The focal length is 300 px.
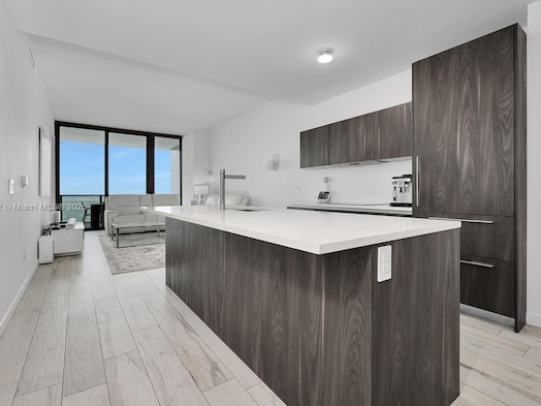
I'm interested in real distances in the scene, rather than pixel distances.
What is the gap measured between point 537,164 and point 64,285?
443cm

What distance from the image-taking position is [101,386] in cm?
152

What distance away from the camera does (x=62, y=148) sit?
757cm

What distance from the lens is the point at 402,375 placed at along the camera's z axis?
1090 mm

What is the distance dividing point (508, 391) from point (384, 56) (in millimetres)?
2951

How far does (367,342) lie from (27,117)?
3.93m

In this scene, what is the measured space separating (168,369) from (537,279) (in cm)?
262

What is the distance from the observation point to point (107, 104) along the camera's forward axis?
5.77 meters

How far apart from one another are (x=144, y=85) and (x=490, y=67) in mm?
4480

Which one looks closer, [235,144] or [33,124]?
[33,124]

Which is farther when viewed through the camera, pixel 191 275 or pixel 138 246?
pixel 138 246

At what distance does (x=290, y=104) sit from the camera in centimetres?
531

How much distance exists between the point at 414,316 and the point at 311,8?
7.55 feet

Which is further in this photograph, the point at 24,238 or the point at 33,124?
the point at 33,124

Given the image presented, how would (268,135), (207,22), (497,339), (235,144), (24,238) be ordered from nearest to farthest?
(497,339) < (207,22) < (24,238) < (268,135) < (235,144)

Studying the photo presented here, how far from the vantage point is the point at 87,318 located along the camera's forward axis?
2.38 metres

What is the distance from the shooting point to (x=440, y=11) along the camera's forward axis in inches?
89.3

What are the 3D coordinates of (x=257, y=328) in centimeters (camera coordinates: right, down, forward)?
(-7, 67, 157)

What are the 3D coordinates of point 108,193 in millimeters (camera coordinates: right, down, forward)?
(-4197, -239, 7940)

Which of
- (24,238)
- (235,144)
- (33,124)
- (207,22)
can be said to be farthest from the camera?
(235,144)

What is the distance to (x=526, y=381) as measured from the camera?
58.0 inches

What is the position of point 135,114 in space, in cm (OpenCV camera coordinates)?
(-282, -186, 639)

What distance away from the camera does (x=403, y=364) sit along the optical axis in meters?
1.09
